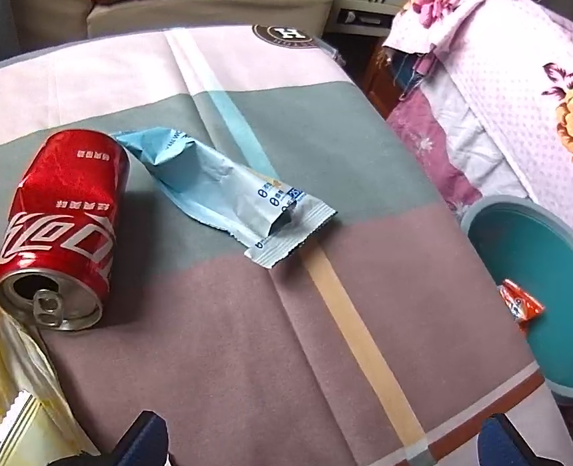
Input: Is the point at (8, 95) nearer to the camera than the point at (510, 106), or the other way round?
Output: point at (8, 95)
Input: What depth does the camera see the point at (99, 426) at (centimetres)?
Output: 15.7
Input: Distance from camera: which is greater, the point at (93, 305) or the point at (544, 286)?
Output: point at (544, 286)
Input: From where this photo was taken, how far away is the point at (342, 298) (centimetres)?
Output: 22.4
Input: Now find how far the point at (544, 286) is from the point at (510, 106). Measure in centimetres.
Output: 27.7
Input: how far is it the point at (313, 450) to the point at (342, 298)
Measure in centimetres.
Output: 8.6
